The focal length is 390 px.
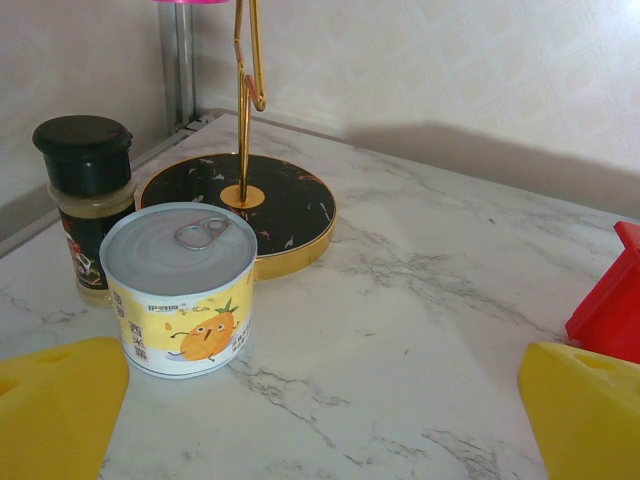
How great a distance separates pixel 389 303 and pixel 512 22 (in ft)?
1.009

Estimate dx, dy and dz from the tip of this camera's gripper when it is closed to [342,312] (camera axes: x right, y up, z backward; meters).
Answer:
(0.015, -0.020, -0.165)

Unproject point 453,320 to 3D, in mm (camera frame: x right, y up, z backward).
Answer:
(93, -56, -268)

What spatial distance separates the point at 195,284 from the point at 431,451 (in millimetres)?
143

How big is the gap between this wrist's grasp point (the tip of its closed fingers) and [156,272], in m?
0.116

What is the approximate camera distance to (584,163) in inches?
16.98

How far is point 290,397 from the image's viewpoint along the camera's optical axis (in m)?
0.207

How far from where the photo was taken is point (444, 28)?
395 millimetres

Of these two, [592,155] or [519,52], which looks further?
[592,155]

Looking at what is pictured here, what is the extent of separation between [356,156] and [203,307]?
314 millimetres

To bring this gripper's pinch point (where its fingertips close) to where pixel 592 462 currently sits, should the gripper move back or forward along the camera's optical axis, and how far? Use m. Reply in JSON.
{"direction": "back", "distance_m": 0.024}

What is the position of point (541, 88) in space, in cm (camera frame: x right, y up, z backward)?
(23.0, 15.5, -40.1)

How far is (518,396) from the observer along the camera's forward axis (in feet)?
0.746

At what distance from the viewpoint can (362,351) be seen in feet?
0.779

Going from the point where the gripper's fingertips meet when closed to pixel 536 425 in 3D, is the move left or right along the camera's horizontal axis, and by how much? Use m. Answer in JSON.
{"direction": "right", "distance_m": 0.049}

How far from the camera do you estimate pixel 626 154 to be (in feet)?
1.359

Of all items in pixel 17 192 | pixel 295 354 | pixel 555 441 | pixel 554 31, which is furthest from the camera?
pixel 554 31

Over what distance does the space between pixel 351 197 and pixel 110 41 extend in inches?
11.22

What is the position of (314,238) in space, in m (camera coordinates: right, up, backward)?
(-0.003, 0.000, -0.284)

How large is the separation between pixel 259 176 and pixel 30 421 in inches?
11.37

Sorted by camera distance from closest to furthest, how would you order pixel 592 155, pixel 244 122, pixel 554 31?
pixel 244 122
pixel 554 31
pixel 592 155

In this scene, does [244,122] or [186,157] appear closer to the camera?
[244,122]

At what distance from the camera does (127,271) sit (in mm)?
179

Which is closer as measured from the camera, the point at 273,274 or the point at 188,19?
the point at 273,274

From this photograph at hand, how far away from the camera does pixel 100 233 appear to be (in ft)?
0.658

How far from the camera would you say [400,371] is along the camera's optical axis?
0.229 metres

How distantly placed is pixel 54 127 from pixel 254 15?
114mm
